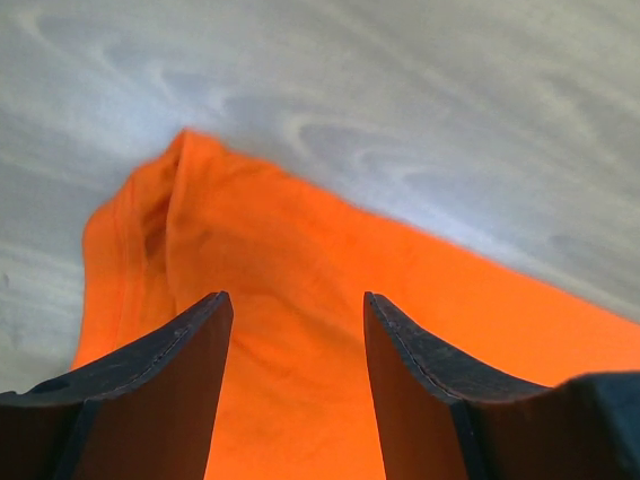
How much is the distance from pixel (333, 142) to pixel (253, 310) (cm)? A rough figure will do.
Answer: 9
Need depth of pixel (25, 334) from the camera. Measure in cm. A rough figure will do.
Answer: 19
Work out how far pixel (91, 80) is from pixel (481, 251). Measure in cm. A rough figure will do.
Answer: 20
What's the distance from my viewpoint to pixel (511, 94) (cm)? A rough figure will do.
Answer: 23
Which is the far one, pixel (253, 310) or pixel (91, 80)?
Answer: pixel (253, 310)
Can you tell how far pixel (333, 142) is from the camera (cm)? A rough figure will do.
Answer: 21
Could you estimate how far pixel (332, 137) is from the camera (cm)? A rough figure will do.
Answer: 21
